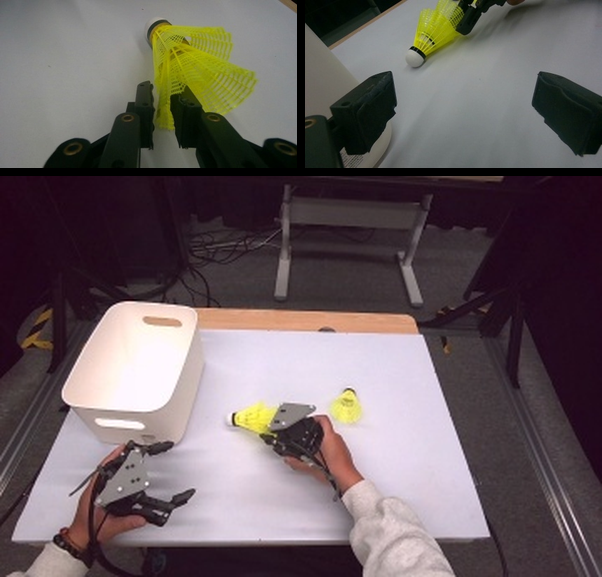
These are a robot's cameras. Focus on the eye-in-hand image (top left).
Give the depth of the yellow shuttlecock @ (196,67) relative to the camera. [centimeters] 8.4 cm.
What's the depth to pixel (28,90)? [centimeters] 11.5 cm.
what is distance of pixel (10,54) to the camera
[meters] 0.128 m.
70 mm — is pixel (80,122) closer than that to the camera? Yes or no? No.
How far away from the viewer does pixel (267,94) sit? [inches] 6.2 in.
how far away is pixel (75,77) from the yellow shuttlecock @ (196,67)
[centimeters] 9.8 cm.
